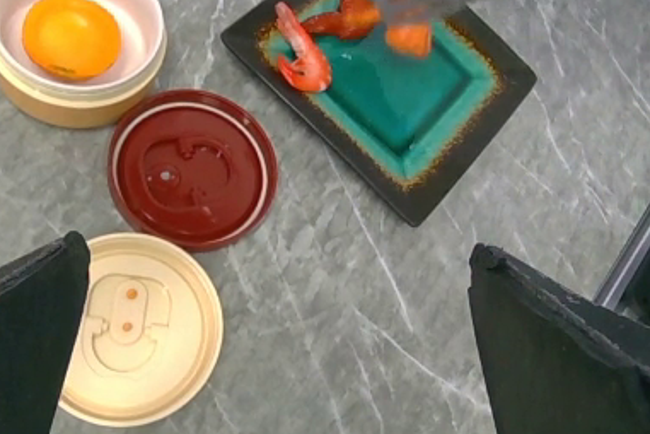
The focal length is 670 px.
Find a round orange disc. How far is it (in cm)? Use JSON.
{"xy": [72, 33], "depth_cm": 43.9}
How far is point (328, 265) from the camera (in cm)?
48.6
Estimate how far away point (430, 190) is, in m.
0.518
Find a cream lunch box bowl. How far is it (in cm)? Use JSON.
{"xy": [77, 81], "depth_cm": 44.1}
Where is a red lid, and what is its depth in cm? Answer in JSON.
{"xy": [191, 166], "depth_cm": 47.4}
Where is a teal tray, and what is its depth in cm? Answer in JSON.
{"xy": [435, 113], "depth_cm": 55.7}
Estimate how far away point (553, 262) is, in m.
0.554
